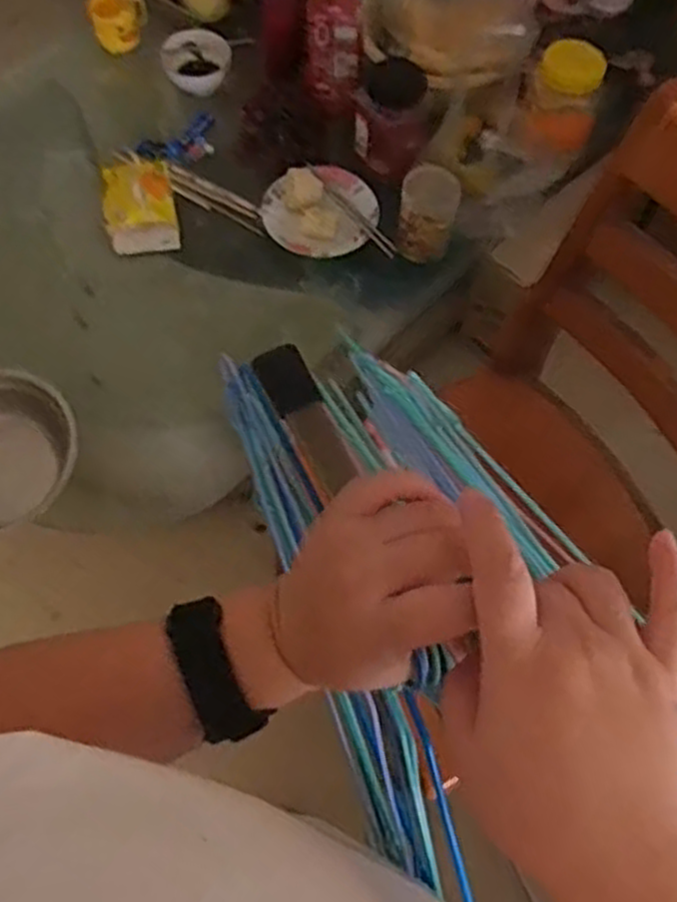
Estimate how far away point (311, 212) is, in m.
1.189
